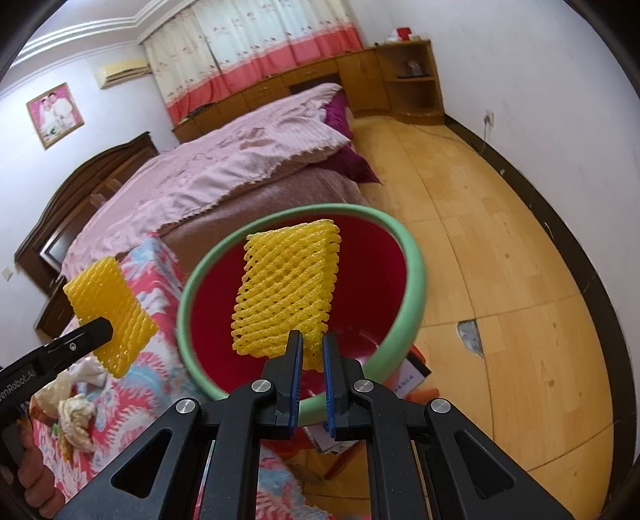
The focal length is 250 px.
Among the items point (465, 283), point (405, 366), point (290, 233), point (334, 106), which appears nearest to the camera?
point (290, 233)

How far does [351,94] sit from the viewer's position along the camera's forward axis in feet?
6.956

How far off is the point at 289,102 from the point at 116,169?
6.214 ft

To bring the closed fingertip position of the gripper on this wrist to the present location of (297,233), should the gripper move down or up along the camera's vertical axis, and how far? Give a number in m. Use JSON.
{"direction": "up", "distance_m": 0.060}

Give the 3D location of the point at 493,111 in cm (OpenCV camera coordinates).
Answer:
(95.7, -87.5, 84.3)

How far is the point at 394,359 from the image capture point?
5.79 inches

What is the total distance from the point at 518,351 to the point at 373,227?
642mm

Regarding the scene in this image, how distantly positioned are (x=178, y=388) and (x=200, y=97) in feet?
11.438

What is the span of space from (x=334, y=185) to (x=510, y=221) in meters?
0.833

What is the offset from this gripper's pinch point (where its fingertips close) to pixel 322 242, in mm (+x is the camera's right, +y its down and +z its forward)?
(3, -53, 2)

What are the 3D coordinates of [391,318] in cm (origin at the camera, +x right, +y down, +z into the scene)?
(11.3, 6.6, 35.1)

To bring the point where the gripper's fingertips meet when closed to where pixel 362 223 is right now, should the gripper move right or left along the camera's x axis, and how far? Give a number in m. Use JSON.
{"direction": "right", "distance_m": 0.051}

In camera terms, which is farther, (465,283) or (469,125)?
(469,125)

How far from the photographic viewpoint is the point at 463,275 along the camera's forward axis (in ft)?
2.441

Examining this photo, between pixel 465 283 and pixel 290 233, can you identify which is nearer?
pixel 290 233

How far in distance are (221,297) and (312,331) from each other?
0.204m

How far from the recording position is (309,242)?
0.136 metres

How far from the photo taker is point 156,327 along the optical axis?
0.509ft

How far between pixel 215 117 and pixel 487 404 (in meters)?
3.474

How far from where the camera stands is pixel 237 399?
6.7 cm

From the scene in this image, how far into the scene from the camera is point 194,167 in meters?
1.009

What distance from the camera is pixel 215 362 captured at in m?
0.239

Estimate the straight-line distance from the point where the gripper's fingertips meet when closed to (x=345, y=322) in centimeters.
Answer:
30.8

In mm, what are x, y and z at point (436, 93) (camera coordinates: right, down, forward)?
(1030, -1531, 1490)

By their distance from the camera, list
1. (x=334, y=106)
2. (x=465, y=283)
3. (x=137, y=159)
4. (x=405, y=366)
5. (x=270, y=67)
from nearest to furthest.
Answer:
(x=405, y=366)
(x=465, y=283)
(x=334, y=106)
(x=137, y=159)
(x=270, y=67)

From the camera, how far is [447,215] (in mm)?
957

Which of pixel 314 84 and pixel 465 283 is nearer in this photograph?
pixel 465 283
